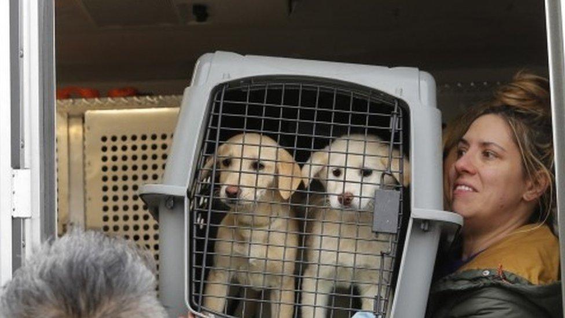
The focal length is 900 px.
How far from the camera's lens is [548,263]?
1920mm

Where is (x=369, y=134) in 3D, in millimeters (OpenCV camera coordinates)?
(183, -51, 1901)

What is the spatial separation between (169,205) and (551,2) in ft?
2.50

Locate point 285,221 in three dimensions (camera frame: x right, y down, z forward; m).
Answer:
(0.01, 0.13, 1.94)

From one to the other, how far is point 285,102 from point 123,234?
105 cm

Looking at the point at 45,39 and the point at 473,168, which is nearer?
the point at 45,39

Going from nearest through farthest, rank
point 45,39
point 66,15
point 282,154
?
point 45,39
point 282,154
point 66,15

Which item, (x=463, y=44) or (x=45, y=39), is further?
(x=463, y=44)

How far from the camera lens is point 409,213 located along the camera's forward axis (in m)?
1.71

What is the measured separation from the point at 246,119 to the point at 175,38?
3.93 feet

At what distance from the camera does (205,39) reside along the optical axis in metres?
2.98

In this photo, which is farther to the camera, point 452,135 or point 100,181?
point 100,181

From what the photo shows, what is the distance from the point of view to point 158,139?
2857 millimetres

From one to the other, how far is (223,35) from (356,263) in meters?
1.29

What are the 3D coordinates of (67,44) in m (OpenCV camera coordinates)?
(-0.71, -0.38, 2.97)

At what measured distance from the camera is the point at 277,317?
73.6 inches

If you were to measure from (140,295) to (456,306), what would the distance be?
3.34 ft

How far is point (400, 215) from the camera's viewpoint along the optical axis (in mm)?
1676

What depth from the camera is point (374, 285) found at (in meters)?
1.79

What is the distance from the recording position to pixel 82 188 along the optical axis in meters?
2.87

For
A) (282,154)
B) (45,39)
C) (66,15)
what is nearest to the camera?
(45,39)

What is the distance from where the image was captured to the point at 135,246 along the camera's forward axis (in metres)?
1.29

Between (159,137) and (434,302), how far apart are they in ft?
3.92
